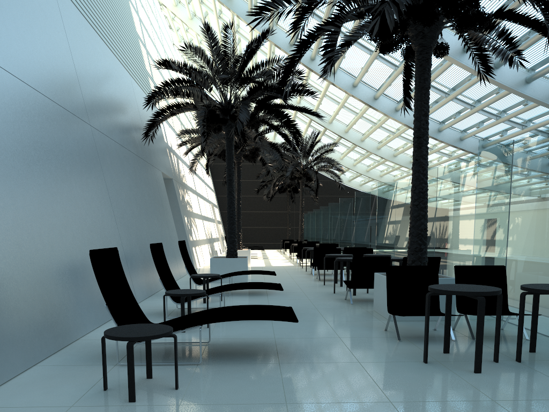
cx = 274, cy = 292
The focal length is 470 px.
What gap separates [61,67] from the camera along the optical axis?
24.4ft

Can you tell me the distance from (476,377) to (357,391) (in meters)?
1.22

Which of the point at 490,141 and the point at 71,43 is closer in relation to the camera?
the point at 490,141

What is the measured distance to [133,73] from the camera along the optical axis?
13.5 m

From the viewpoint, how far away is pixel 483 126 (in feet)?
54.9

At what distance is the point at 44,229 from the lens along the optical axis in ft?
18.3

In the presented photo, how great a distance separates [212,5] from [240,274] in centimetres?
1523

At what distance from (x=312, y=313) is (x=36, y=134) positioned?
4.70 m

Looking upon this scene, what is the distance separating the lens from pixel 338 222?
823 inches

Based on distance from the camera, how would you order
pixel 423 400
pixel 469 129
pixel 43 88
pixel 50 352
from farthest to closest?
pixel 469 129 > pixel 43 88 > pixel 50 352 > pixel 423 400

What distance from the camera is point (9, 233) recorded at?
187 inches

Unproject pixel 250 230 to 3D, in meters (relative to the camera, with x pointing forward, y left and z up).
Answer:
(37.37, 1.95, 4.96)

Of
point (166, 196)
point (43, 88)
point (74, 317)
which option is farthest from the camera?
point (166, 196)

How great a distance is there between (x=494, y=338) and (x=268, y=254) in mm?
24000

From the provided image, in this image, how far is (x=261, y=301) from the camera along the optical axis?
901 cm

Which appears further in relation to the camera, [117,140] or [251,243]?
[251,243]

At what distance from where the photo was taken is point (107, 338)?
3.71 m

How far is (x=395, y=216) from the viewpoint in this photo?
490 inches

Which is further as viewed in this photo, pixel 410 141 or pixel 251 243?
pixel 251 243

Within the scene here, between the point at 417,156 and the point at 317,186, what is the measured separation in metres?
20.4

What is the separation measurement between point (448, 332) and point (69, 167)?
5664mm

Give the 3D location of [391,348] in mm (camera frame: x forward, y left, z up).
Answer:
(5368, -1345, -636)

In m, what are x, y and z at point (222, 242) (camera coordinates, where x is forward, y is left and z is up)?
(32.80, 3.63, 3.53)
